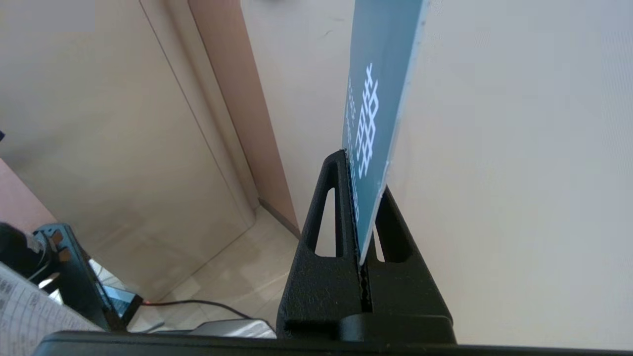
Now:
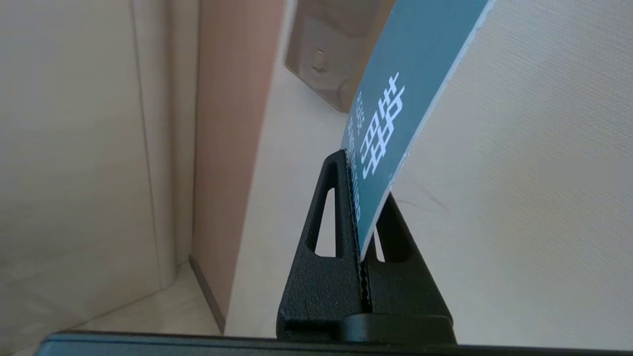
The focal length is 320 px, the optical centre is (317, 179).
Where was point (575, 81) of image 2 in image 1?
out of view
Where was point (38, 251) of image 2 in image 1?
[158, 212]
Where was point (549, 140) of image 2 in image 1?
out of view
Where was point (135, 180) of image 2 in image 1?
[196, 143]
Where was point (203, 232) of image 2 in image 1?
[259, 173]
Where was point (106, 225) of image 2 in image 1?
[191, 184]
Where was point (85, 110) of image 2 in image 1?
[146, 100]
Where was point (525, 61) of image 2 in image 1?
out of view
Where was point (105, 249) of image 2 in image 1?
[197, 203]
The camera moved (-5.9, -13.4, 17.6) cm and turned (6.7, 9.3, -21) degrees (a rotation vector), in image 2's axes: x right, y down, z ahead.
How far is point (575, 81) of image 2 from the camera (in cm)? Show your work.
In image 1: out of view, so can't triangulate
Estimated depth ~ 12.4 cm
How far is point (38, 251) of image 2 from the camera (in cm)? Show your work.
In image 1: (158, 212)
Lens distortion: small
Without the rotation = (158, 212) rotated by (-6.7, -9.3, 21) degrees = (77, 178)
Disparity in y = 178 - 251 = -73 px
Pixels from centre = 178 - 179 = -1 px
Depth = (focal length * move down - pixels from centre * move ahead) / disparity = (320 * (-13.4) - (-1) * 17.6) / (-73) = (-4288 - (-17.6)) / (-73) = -4270.4 / (-73) = 58.5 cm
